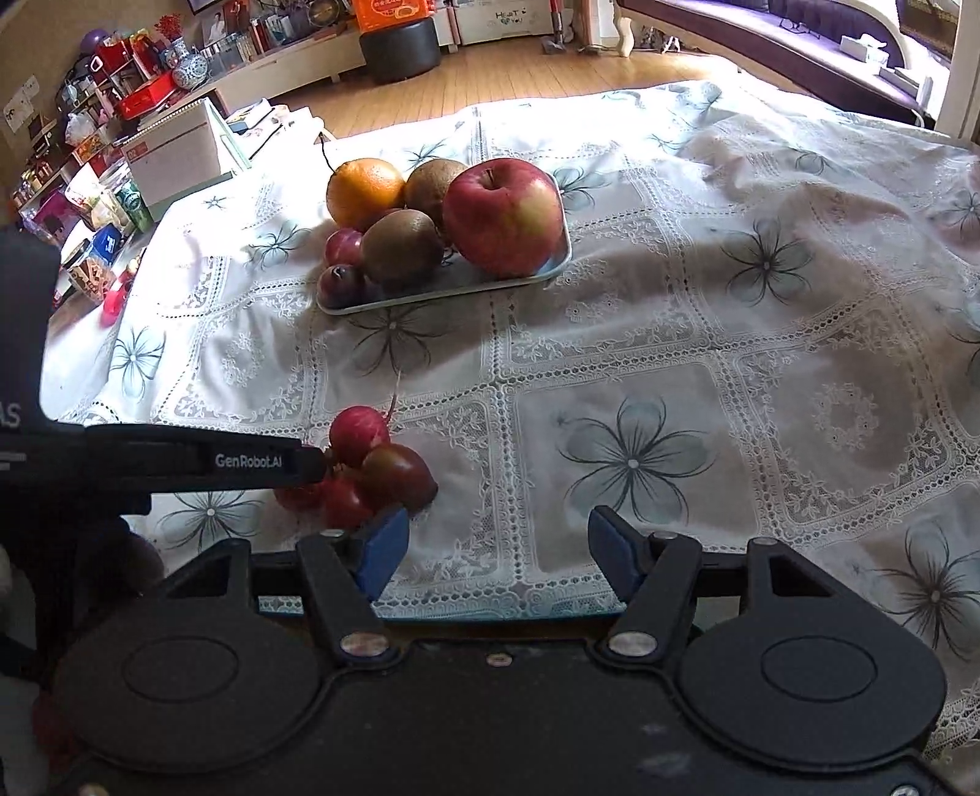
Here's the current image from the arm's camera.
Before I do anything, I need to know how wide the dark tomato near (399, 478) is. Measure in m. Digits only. 0.043
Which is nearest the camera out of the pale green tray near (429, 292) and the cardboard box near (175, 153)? pale green tray
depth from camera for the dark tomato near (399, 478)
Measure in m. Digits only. 0.233
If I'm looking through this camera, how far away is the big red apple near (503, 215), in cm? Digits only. 25.1
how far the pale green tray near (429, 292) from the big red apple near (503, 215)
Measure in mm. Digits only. 78
